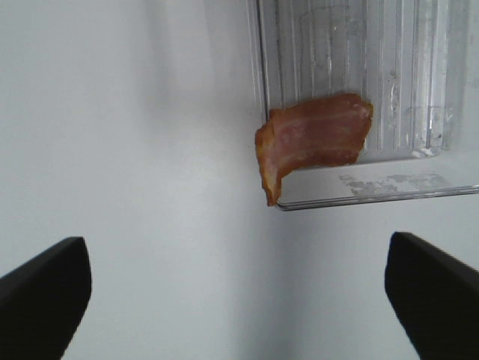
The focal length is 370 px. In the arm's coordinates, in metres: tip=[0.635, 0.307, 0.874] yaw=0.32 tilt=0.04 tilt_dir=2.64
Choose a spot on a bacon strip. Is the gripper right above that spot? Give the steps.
Bacon strip: pixel (322, 131)
Spot straight below the gripper: (240, 140)
Offset right in the picture: about 0.055 m
Offset up in the picture: about 0.009 m
Picture right, in the arm's axes = (cos(yaw), sin(yaw)) = (cos(0.32), sin(0.32)) = (0.949, 0.315)
Picture up, in the arm's axes = (-sin(yaw), cos(yaw)) = (-0.315, 0.949)
Move = offset right * picture right + offset up * picture up = 0.055 * (0.949, 0.315) + 0.009 * (-0.315, 0.949) = (0.049, 0.026) m
New position = tip + move = (0.635, 0.307) + (0.049, 0.026) = (0.684, 0.333) m
Length of the move = sqrt(0.049^2 + 0.026^2) = 0.055 m
Lined up (within 0.02 m)? 0.055 >= 0.02, so no
